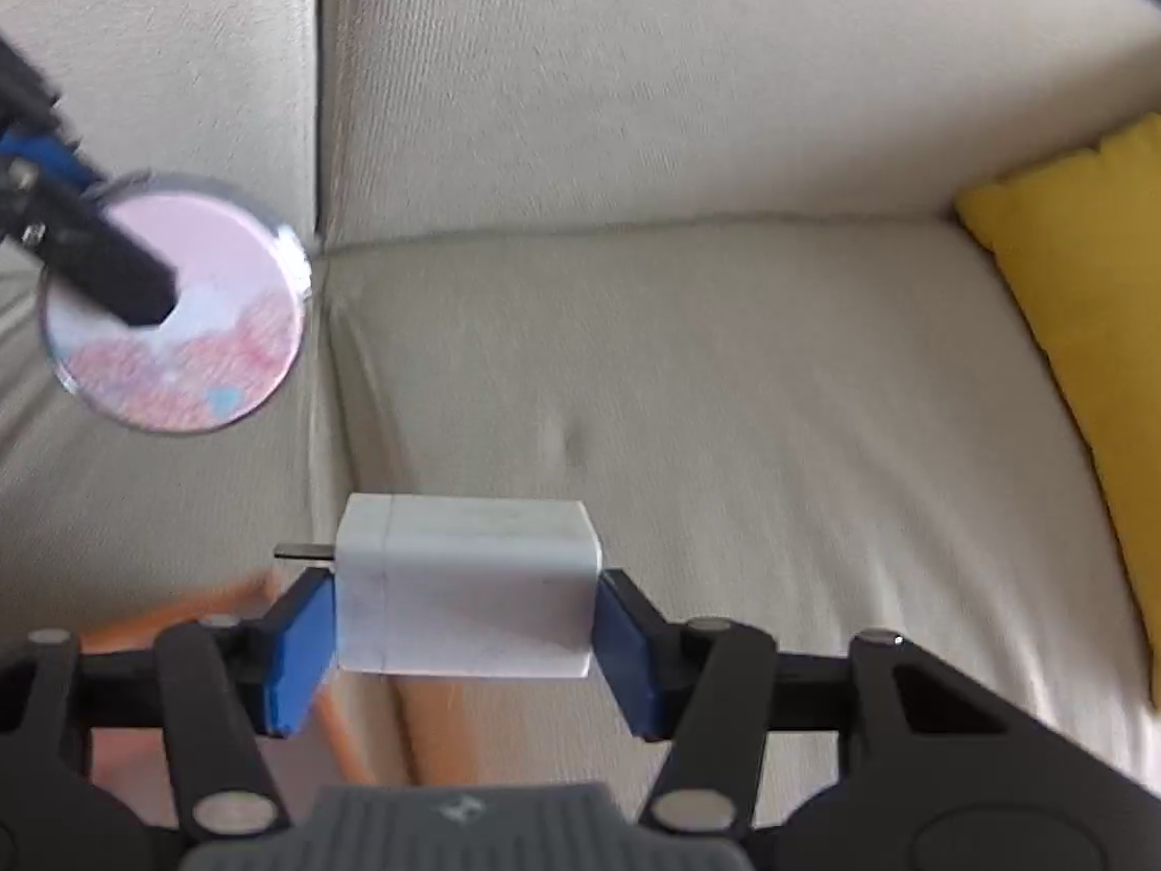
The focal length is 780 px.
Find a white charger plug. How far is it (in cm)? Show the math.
Pixel: (441, 586)
Edges: (335, 583), (595, 590)
Size in the image = sqrt((595 - 335)^2 + (590 - 583)^2) = 260 px
Actual size ≈ 4.4 cm
Depth = focal length * actual size / size in the image = 780 * 4.4 / 260 = 13.2 cm
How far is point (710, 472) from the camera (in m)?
0.383
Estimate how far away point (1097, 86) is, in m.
0.457
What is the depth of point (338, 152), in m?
0.410
